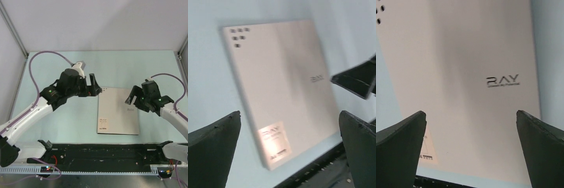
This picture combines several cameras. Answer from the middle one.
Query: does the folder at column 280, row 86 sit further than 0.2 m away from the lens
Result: yes
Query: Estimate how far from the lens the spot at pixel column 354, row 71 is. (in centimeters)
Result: Its depth is about 29.3 cm.
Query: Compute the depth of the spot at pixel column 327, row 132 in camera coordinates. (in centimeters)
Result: 45.1 cm from the camera.
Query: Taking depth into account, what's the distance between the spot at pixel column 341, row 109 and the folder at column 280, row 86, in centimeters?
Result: Looks like 20.7 cm.
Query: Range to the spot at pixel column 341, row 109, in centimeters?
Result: About 48.3 cm from the camera.
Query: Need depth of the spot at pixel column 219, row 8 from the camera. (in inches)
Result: Somewhere near 13.7 in.
